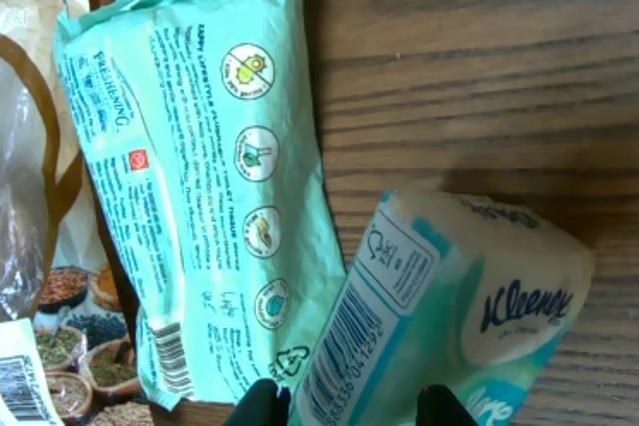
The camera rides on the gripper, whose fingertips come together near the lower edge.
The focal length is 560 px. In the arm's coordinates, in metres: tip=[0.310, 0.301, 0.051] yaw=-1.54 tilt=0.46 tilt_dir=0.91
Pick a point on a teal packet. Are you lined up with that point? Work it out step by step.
Teal packet: pixel (459, 304)
Spot straight below the gripper: (366, 411)
Gap right in the image ≈ 0.015 m
Gap up in the image ≈ 0.019 m
Image right, in the arm's axes = (cos(yaw), sin(yaw)) = (cos(-1.54), sin(-1.54)) = (0.031, -1.000)
Image up, in the arm's axes = (-sin(yaw), cos(yaw)) = (1.000, 0.031)
Move = gap right × image right + gap up × image up = 0.015 × (0.031, -1.000) + 0.019 × (1.000, 0.031) = (0.019, -0.014) m
Target = tip + move = (0.310, 0.301) + (0.019, -0.014) = (0.329, 0.287) m
Distance to move = √(0.019² + (-0.014)²) = 0.024 m
Lined up (within 0.02 m)? 0.024 ≥ 0.02, so no
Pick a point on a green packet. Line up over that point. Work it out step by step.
Green packet: pixel (179, 62)
Spot straight below the gripper: (366, 411)
Gap right in the image ≈ -0.061 m
Gap up in the image ≈ 0.063 m
Image right, in the arm's axes = (cos(yaw), sin(yaw)) = (cos(-1.54), sin(-1.54)) = (0.031, -1.000)
Image up, in the arm's axes = (-sin(yaw), cos(yaw)) = (1.000, 0.031)
Move = gap right × image right + gap up × image up = -0.061 × (0.031, -1.000) + 0.063 × (1.000, 0.031) = (0.061, 0.063) m
Target = tip + move = (0.310, 0.301) + (0.061, 0.063) = (0.371, 0.364) m
Distance to move = √(0.061² + 0.063²) = 0.088 m
Already lined up (within 0.02 m)? 0.088 ≥ 0.02, so no
